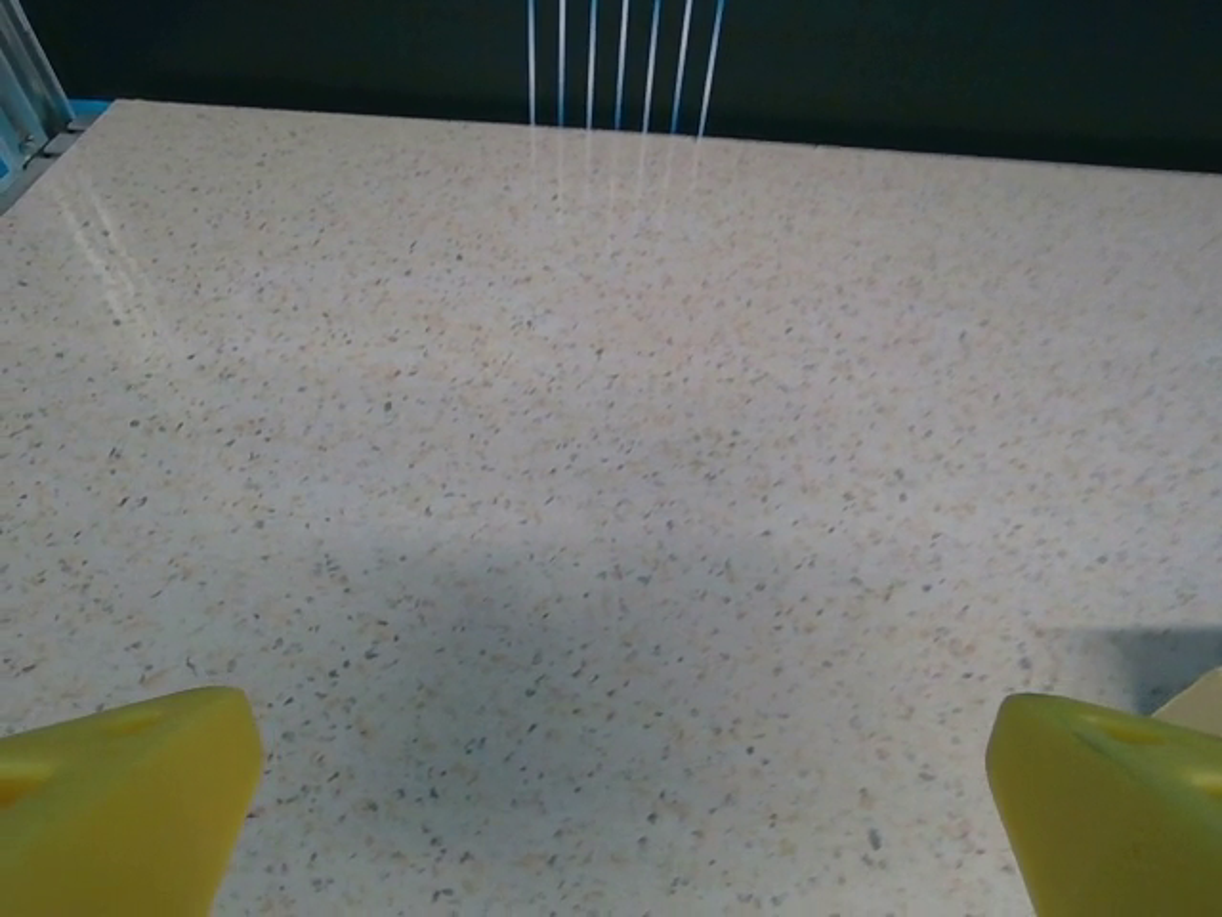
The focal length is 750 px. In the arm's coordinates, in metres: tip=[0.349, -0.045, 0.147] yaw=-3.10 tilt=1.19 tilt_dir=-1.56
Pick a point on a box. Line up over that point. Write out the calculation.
Box: at (1207, 703)
Where the gripper would land: below the image
Error right in the image ≈ 0.178 m
Error up in the image ≈ 0.055 m
Image right, in the arm's axes = (cos(yaw), sin(yaw)) = (cos(-3.10), sin(-3.10)) = (-0.999, -0.042)
Image up, in the arm's axes = (-sin(yaw), cos(yaw)) = (0.042, -0.999)
Move = error right × image right + error up × image up = 0.178 × (-0.999, -0.042) + 0.055 × (0.042, -0.999) = (-0.176, -0.062) m
Target = tip + move = (0.349, -0.045) + (-0.176, -0.062) = (0.173, -0.107) m
Distance to move = √((-0.176)² + (-0.062)²) = 0.187 m
Lined up before moving (within 0.02 m)? 0.187 ≥ 0.02, so no
